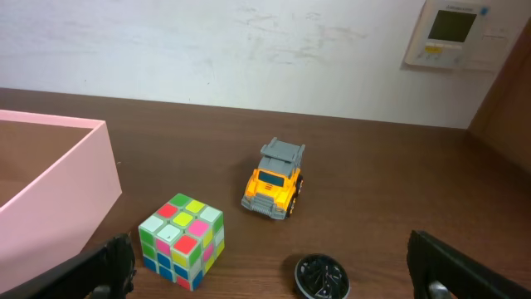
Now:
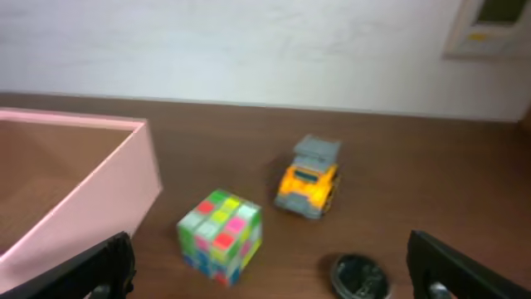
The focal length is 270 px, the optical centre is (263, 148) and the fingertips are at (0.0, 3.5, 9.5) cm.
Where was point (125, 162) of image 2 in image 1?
[82, 162]
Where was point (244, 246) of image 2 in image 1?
[207, 249]
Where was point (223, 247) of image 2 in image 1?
[185, 251]
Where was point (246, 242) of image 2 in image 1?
[210, 246]
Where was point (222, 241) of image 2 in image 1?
[184, 244]
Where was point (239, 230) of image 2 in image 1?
[202, 233]
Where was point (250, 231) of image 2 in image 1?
[213, 234]
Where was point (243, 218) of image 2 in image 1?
[206, 221]
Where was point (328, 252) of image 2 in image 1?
[293, 252]
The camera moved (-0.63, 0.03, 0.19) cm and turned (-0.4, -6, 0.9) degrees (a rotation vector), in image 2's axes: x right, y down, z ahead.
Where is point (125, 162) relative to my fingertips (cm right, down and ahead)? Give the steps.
Match in image 1: (82, 162)
Lens distortion: small
With the camera's turn undone = (82, 162) rotated by (0.4, 6, -0.9) degrees = (121, 162)
Disparity in x = 121 - 125 = -4 px, too small to triangulate
Estimated depth ≈ 27.3 cm
Right of the camera = (x - centre x) × depth / focal length = (125 - 263) × 27.3 / 270 = -14.0 cm
Down from the camera = (y - centre y) × depth / focal length = (162 - 148) × 27.3 / 270 = 1.4 cm
Offset = (right, down, depth) - fingertips = (-14.0, 1.4, 27.3) - (0.0, 3.5, 9.5) = (-14.0, -2.1, 17.8) cm
Between the fingers? no
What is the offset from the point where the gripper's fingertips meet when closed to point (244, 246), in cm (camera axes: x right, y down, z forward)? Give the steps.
Match in image 1: (207, 249)
Lens distortion: small
With the camera's turn undone = (207, 249) rotated by (0.4, 6, -0.9) degrees = (238, 246)
Disparity in x = 238 - 244 = -6 px, too small to triangulate
Estimated depth ≈ 25.5 cm
Right of the camera = (x - centre x) × depth / focal length = (244 - 263) × 25.5 / 270 = -1.8 cm
Down from the camera = (y - centre y) × depth / focal length = (246 - 148) × 25.5 / 270 = 9.3 cm
Offset = (right, down, depth) - fingertips = (-1.8, 9.3, 25.5) - (0.0, 3.5, 9.5) = (-1.8, 5.8, 16.0) cm
Between the fingers? no
